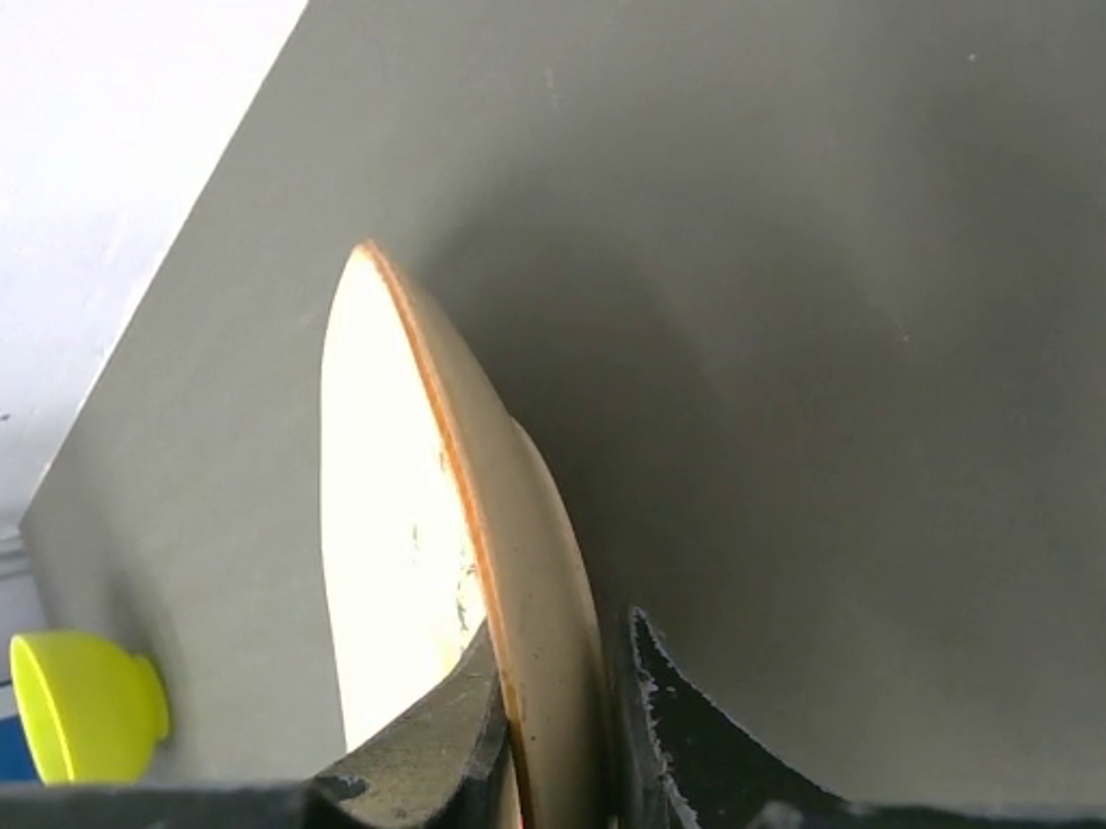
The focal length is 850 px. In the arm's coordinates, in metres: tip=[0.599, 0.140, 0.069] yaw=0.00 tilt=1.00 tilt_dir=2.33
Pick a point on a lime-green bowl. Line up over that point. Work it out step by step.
Lime-green bowl: at (91, 698)
Going straight down, the gripper lands at: (720, 580)
Gap right in the picture ~ -0.374 m
Gap up in the picture ~ -0.141 m
Picture right, in the arm's axes = (cos(yaw), sin(yaw)) = (cos(0.00), sin(0.00)) = (1.000, 0.000)
Picture up, in the arm's axes = (-sin(yaw), cos(yaw)) = (0.000, 1.000)
Move = gap right * picture right + gap up * picture up = -0.374 * (1.000, 0.000) + (-0.141) * (0.000, 1.000) = (-0.374, -0.141) m
Target = tip + move = (0.599, 0.140) + (-0.374, -0.141) = (0.225, -0.001) m
Distance to move = sqrt((-0.374)**2 + (-0.141)**2) = 0.400 m
Lined up before the move (within 0.02 m)? 0.400 >= 0.02, so no
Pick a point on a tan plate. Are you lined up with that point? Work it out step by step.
Tan plate: at (374, 471)
Going straight down, the gripper lands at: (720, 580)
Gap right in the picture ~ -0.099 m
Gap up in the picture ~ 0.013 m
Picture right, in the arm's axes = (cos(yaw), sin(yaw)) = (cos(0.00), sin(0.00)) = (1.000, 0.000)
Picture up, in the arm's axes = (-sin(yaw), cos(yaw)) = (0.000, 1.000)
Move = gap right * picture right + gap up * picture up = -0.099 * (1.000, 0.000) + 0.013 * (0.000, 1.000) = (-0.099, 0.013) m
Target = tip + move = (0.599, 0.140) + (-0.099, 0.013) = (0.500, 0.153) m
Distance to move = sqrt((-0.099)**2 + 0.013**2) = 0.100 m
Lined up (within 0.02 m)? 0.100 >= 0.02, so no
